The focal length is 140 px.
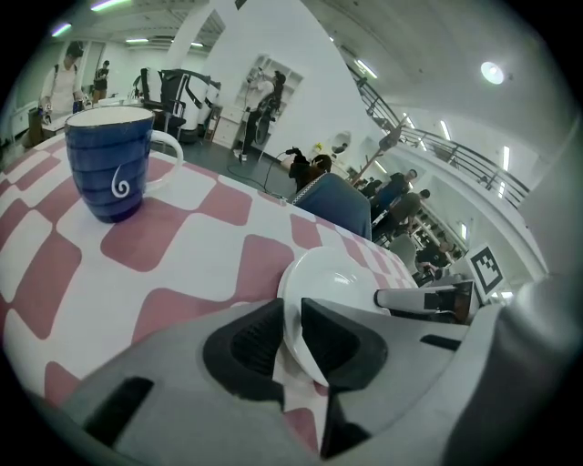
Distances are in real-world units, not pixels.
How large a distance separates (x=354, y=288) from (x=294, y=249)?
9.4cm

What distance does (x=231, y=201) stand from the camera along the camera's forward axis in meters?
0.189

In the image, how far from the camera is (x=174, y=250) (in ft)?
0.334

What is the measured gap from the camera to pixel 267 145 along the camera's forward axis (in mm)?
2746

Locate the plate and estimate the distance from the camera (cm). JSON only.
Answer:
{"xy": [337, 274], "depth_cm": 15.1}

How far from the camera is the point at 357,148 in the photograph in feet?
10.175

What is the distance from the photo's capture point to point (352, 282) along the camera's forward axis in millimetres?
154

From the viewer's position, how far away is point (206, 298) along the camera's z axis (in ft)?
0.307

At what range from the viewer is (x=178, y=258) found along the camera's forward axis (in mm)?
100

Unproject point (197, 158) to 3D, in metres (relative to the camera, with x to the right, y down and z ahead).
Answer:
(-1.281, -1.002, 1.524)

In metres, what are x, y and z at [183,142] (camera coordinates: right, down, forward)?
(-1.625, -1.357, 1.532)

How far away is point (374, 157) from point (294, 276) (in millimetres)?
1577

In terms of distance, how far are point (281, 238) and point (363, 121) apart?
4022 millimetres

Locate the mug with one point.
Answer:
(111, 162)

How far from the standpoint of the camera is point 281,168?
296.7cm

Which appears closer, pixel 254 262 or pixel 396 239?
pixel 254 262

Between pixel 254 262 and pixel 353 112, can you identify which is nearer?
pixel 254 262

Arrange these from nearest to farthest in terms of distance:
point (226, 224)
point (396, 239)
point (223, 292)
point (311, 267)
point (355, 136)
point (223, 292) < point (311, 267) < point (226, 224) < point (396, 239) < point (355, 136)

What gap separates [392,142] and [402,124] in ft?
0.821
